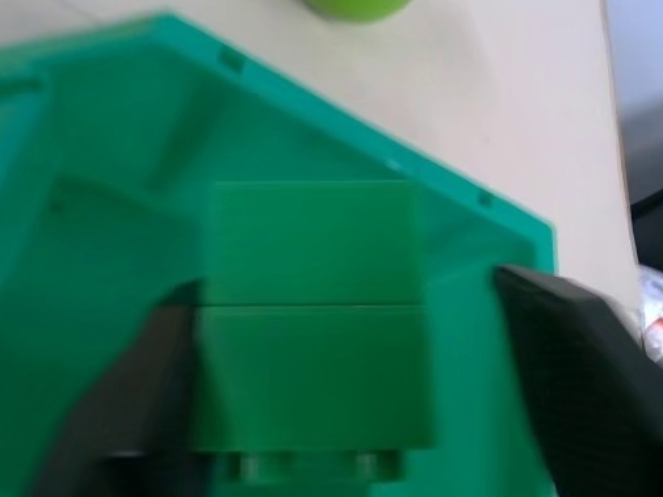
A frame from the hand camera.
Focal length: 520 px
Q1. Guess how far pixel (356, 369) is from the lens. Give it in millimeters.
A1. 80

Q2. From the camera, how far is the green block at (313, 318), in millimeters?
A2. 81

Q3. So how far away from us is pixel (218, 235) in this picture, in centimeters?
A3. 8.4

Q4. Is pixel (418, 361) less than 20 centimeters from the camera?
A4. Yes.

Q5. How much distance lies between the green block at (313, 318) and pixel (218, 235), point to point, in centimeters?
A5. 2.0

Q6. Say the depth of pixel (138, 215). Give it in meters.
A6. 0.181

